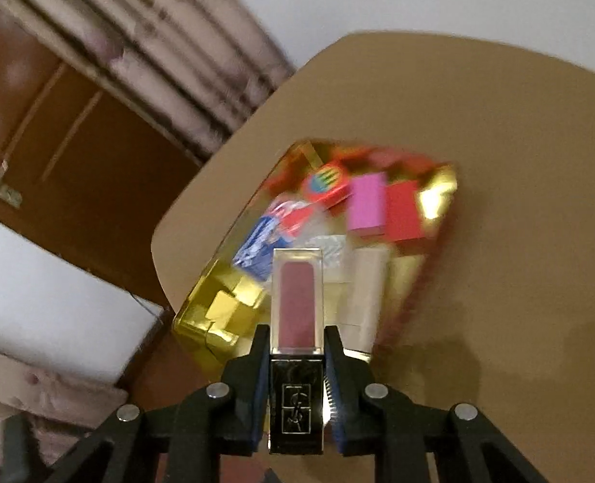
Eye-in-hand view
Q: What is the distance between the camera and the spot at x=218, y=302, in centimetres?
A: 27.6
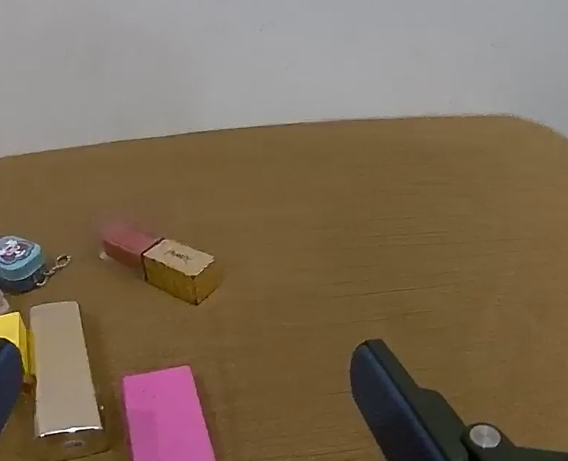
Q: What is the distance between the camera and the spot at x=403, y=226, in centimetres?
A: 35.3
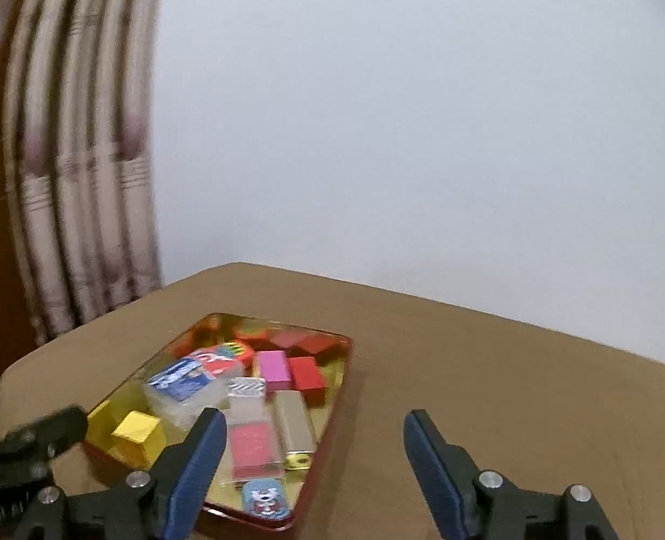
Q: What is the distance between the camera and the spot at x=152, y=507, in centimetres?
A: 5.5
